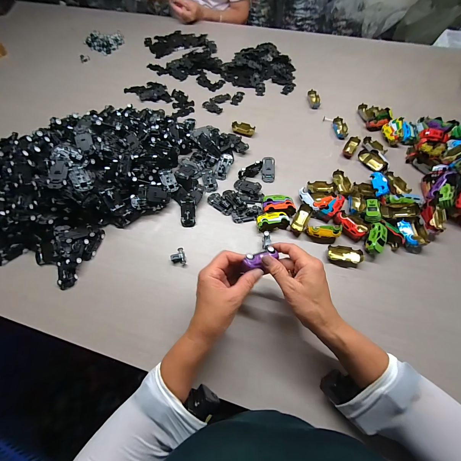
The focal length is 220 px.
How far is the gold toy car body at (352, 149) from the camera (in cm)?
57.3
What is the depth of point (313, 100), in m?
0.656
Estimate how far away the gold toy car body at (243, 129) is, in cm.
60.8
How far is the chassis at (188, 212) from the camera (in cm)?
47.5
